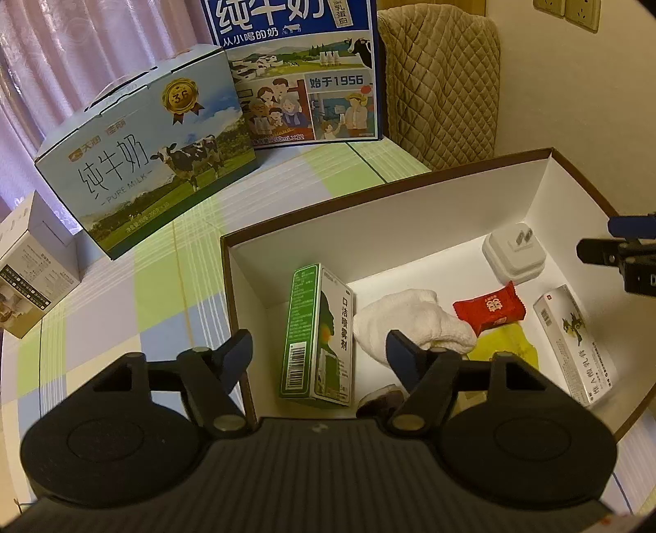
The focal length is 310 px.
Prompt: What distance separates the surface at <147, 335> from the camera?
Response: 31.3 centimeters

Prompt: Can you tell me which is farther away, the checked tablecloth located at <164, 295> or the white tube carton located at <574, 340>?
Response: The checked tablecloth

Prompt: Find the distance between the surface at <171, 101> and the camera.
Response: 30.4 centimeters

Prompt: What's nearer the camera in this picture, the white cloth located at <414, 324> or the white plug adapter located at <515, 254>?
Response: The white cloth

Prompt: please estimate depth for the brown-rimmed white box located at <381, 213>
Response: 25.0 centimeters

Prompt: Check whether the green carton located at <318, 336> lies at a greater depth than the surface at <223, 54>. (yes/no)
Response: No

